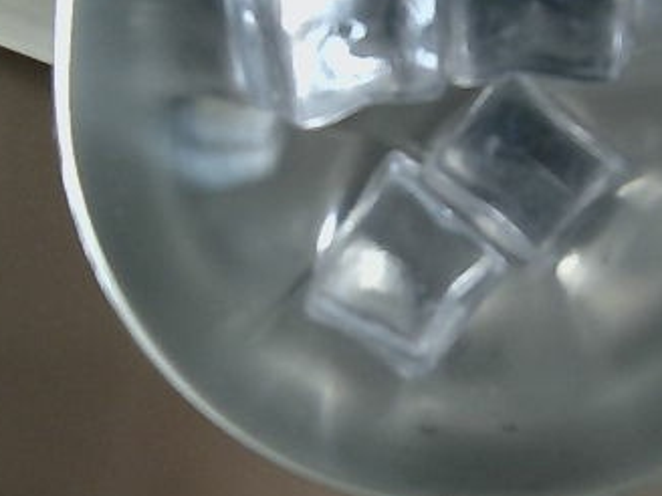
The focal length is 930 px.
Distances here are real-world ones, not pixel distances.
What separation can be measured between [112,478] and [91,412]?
28 mm

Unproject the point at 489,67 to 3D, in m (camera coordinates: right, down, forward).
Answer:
(0.022, -0.025, 0.130)

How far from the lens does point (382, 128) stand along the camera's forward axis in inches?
5.18

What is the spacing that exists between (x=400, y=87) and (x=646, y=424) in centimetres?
5.7

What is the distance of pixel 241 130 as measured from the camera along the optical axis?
0.425ft

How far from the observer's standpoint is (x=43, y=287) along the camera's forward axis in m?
0.346

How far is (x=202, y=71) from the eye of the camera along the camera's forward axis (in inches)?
5.06

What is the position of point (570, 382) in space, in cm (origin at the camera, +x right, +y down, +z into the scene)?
(3.2, 1.8, 12.1)

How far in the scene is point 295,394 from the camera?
120 mm

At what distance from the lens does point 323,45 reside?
0.431 feet

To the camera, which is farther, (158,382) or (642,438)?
(158,382)

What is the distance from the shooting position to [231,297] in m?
0.124

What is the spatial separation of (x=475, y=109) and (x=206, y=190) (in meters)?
0.038

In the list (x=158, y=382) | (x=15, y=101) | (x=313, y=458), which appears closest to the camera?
(x=313, y=458)

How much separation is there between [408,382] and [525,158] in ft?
0.117

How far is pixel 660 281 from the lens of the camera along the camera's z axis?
0.127 metres

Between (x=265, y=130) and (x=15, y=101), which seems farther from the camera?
(x=15, y=101)

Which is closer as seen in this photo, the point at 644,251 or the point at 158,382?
the point at 644,251

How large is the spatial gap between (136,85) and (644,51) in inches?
2.76

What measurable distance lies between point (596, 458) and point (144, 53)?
0.079 meters

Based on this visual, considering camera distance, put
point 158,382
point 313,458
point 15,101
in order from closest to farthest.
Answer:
point 313,458, point 15,101, point 158,382

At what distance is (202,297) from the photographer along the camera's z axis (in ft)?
0.404

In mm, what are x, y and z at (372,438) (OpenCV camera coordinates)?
(5, 24, 116)
